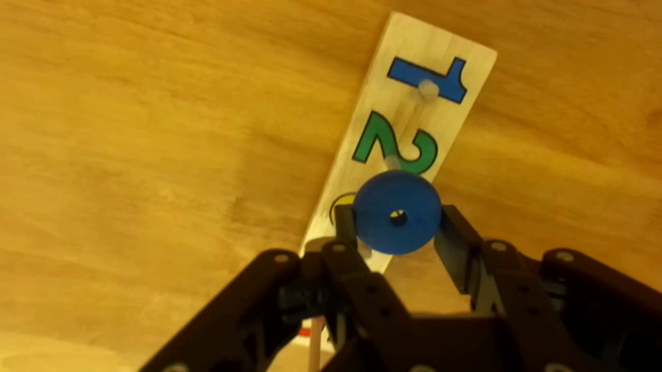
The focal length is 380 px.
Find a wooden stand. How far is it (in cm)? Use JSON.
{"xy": [414, 39], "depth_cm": 17.9}
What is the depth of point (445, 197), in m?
0.223
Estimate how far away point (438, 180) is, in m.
0.217
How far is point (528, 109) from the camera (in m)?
0.199
